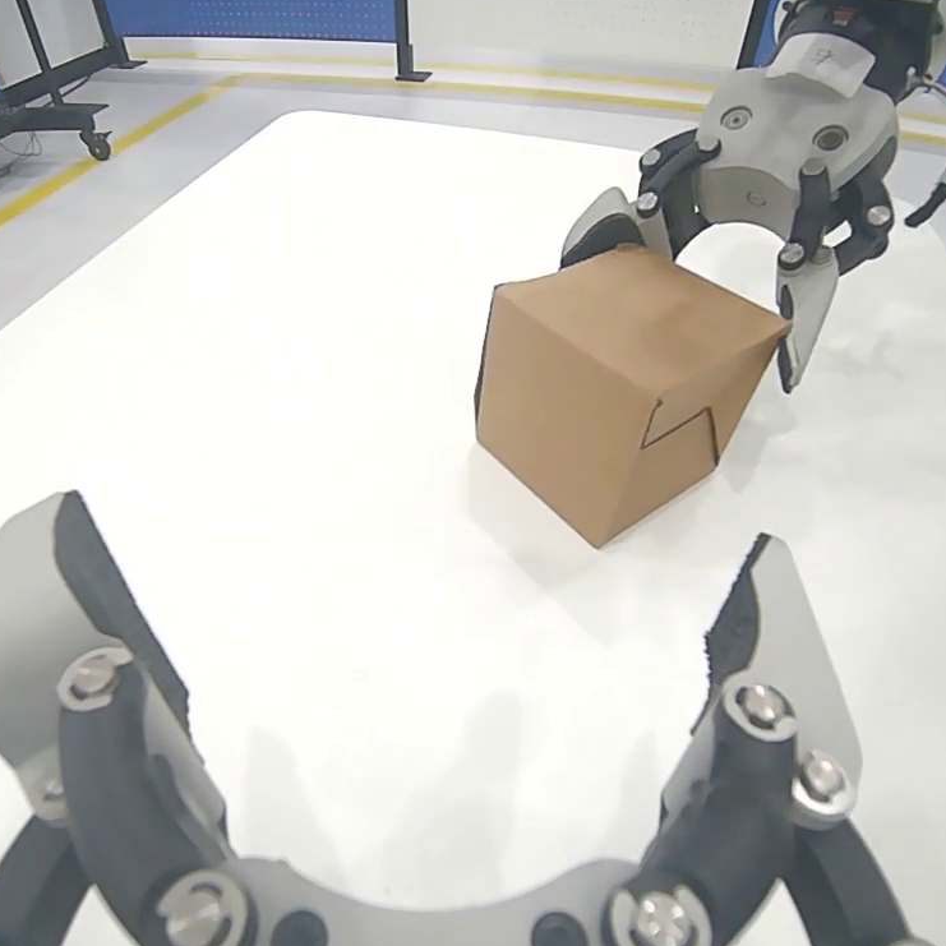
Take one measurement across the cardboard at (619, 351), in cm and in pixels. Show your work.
Actual size ≈ 11.3 cm
Opposite edges: (542, 498), (667, 260)
Size in the image = √((667 − 542)² + (498 − 260)²) = 269 px
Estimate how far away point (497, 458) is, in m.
0.29
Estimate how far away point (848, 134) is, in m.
0.23
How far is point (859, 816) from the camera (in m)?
0.19
